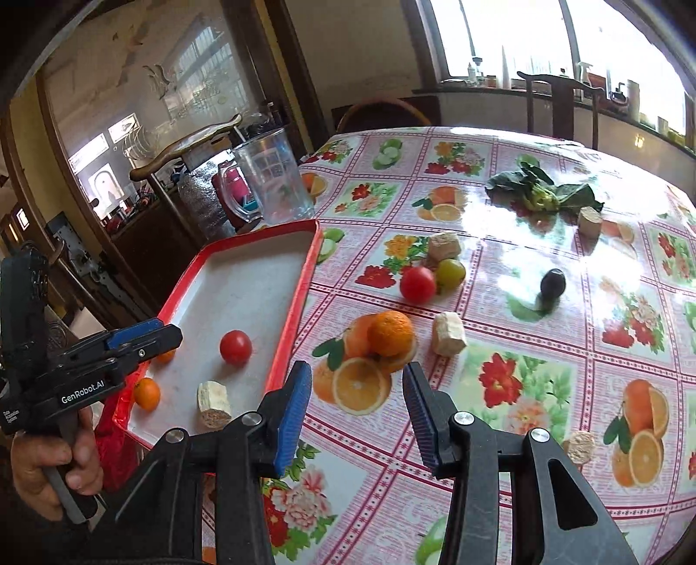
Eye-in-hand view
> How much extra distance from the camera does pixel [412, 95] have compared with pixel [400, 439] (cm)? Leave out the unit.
110.0
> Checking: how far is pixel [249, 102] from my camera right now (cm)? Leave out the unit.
123.2
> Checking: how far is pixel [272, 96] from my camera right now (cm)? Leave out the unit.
123.9
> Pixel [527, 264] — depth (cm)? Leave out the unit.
22.9
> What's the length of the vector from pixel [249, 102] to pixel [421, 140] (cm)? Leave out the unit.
145.3
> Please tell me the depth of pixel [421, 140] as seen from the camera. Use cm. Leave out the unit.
41.4
